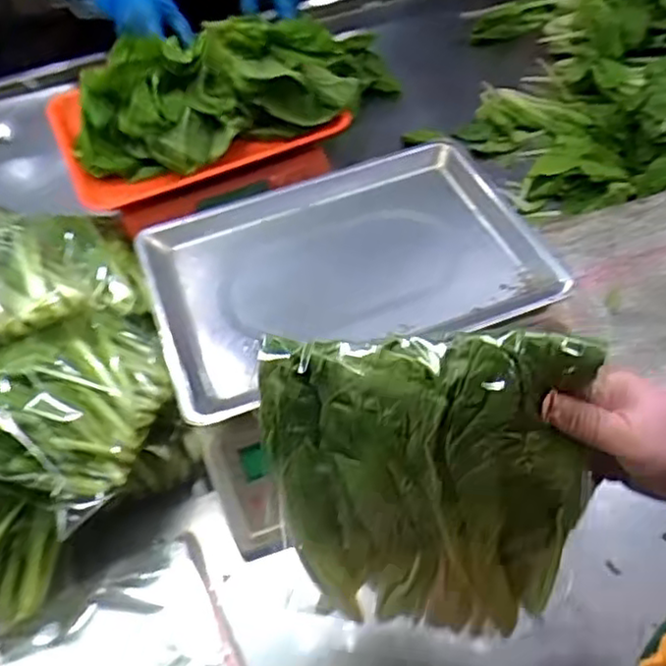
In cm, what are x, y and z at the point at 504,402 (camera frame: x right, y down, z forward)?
(9.7, 3.9, 39.5)

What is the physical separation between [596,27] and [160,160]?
0.68m

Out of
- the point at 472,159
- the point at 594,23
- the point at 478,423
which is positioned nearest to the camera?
the point at 478,423

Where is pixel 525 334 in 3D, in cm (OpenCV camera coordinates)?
(11.2, 0.1, 40.8)

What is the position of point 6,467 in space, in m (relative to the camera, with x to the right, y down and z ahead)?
(-0.231, 0.095, 0.494)

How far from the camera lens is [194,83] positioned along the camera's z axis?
735mm

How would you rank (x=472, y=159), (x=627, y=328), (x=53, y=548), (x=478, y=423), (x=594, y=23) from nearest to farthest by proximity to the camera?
(x=478, y=423) < (x=53, y=548) < (x=627, y=328) < (x=472, y=159) < (x=594, y=23)

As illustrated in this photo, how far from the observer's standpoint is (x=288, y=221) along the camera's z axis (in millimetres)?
712

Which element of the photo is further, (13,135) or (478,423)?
(13,135)

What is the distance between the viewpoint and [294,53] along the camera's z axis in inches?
28.77

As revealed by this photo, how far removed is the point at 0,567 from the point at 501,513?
1.262 ft

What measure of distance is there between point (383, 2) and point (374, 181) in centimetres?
69.3

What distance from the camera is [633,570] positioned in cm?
55.5

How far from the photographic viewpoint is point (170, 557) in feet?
1.93

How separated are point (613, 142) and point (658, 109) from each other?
6.8cm

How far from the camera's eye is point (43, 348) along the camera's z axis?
0.56m

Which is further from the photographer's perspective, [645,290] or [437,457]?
[645,290]

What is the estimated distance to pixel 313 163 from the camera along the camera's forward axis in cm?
81.2

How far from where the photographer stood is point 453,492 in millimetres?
401

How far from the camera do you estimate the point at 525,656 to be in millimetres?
529

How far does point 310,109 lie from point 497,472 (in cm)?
50.1

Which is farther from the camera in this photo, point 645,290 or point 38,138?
point 38,138

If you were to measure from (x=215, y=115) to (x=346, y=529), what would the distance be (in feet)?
1.64
